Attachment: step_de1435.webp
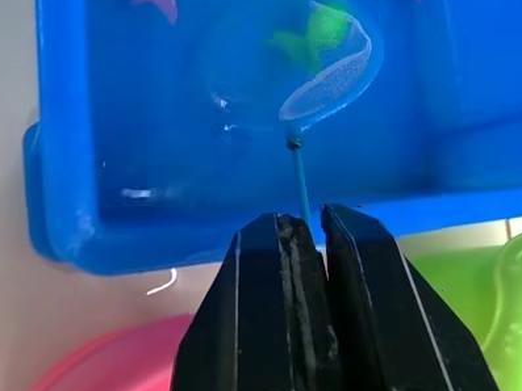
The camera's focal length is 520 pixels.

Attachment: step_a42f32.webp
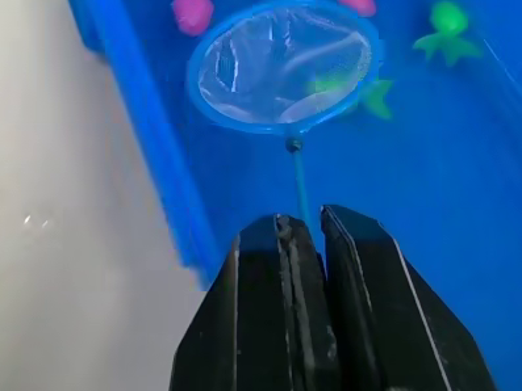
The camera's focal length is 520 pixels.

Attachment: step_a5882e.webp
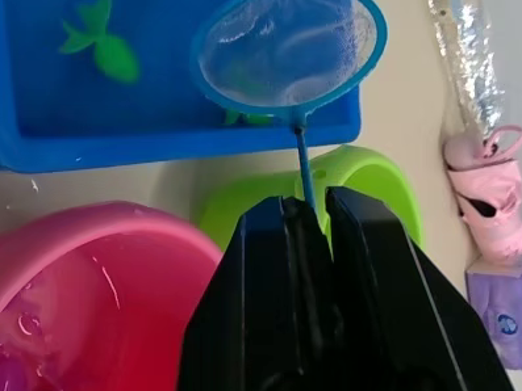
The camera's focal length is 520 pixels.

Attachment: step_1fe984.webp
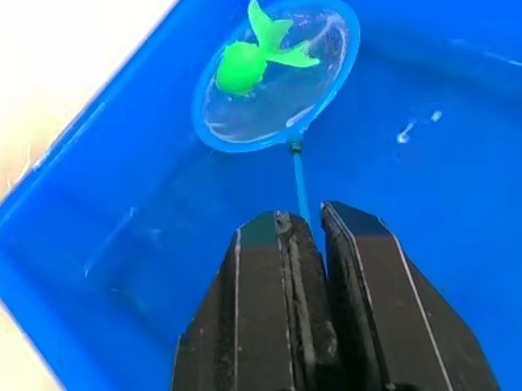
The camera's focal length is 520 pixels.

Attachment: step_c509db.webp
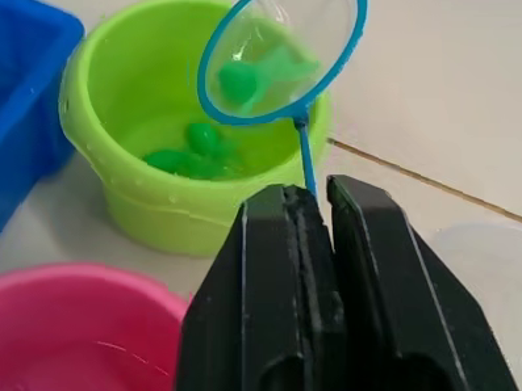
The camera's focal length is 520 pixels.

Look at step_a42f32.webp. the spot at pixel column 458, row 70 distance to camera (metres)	0.247
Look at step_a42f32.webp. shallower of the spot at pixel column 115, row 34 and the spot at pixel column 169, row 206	spot at pixel column 169, row 206
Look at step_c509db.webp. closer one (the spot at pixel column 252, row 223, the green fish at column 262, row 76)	spot at pixel column 252, row 223
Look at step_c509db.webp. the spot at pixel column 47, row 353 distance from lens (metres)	0.198
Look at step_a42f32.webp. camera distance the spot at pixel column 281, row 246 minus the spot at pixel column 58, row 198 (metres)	-0.127
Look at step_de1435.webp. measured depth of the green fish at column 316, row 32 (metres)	0.207
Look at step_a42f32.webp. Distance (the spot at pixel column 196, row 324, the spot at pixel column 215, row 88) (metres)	0.129
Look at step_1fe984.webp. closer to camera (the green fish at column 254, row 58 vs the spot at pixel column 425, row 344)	spot at pixel column 425, row 344
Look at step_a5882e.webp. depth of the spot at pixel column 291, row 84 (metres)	0.200
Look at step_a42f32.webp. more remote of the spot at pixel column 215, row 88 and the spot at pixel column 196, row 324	spot at pixel column 215, row 88
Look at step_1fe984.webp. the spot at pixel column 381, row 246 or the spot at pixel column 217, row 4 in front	spot at pixel column 381, row 246
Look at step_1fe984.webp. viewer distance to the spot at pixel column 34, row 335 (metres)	0.180
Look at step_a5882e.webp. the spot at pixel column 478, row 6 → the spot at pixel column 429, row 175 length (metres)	0.204
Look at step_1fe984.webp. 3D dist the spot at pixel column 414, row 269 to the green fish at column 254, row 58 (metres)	0.148
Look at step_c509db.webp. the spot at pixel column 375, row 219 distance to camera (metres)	0.072
